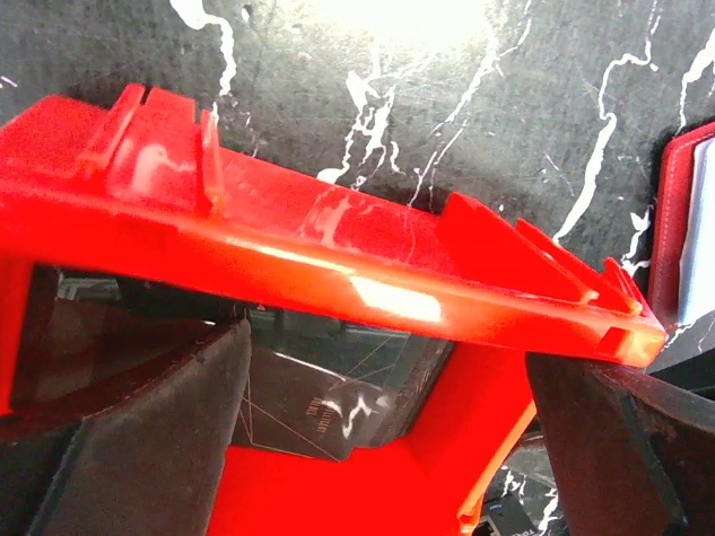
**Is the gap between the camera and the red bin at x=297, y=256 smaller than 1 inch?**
No

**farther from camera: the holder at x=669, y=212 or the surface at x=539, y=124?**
holder at x=669, y=212

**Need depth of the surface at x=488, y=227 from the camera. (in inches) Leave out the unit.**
5.4

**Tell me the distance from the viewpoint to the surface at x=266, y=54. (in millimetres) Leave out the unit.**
131

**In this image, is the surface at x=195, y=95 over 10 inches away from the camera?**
No

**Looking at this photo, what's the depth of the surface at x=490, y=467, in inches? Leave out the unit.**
6.5

